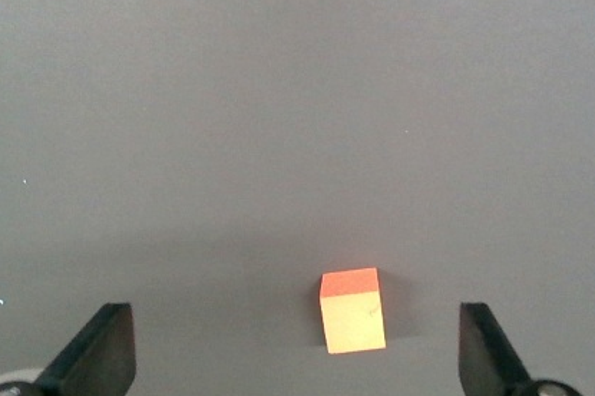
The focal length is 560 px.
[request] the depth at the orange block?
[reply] 56.1 centimetres.
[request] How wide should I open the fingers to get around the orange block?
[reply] 5.8 centimetres.
